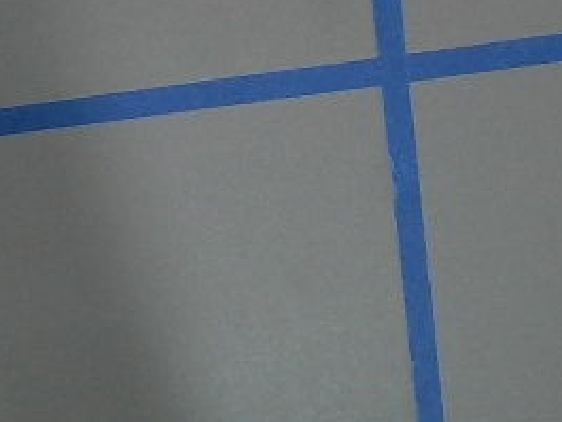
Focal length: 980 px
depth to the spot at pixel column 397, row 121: 361 mm
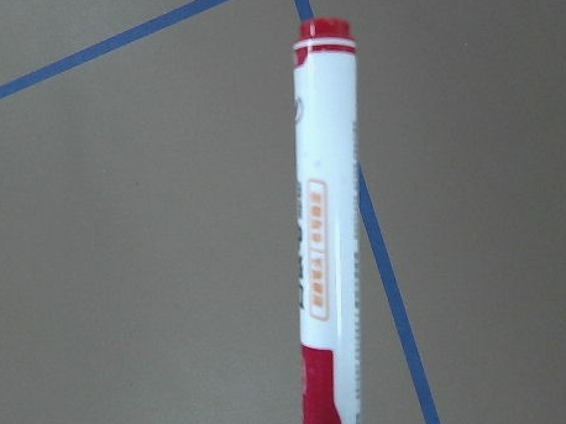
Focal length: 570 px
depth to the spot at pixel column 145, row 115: 457 mm
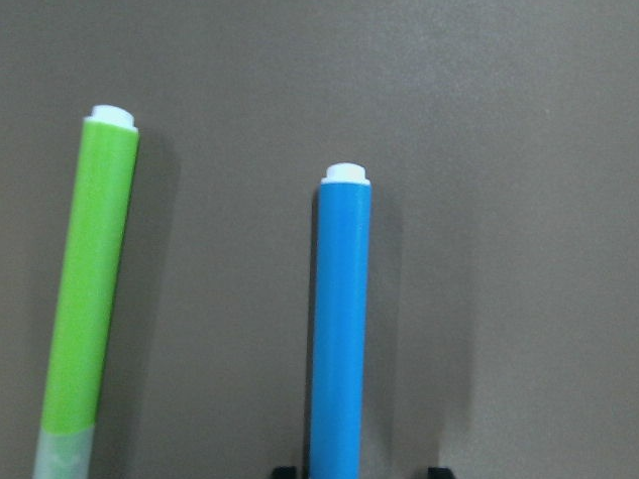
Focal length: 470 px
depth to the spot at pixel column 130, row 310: 149 mm
